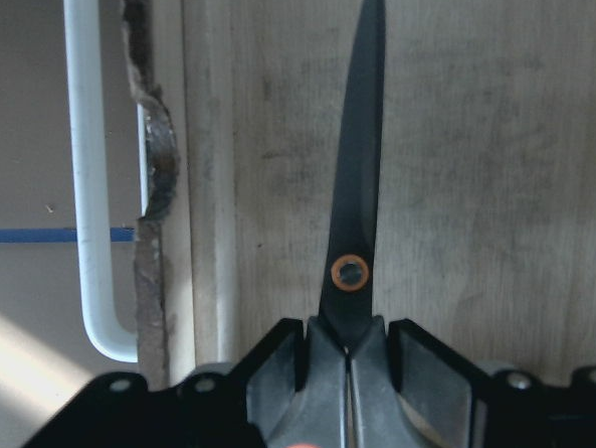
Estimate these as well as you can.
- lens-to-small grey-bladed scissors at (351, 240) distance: 0.141 meters
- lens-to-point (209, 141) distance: 0.184 meters
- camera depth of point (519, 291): 0.215 meters
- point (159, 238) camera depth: 0.158 meters
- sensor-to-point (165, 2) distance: 0.157 meters
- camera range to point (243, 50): 0.212 meters
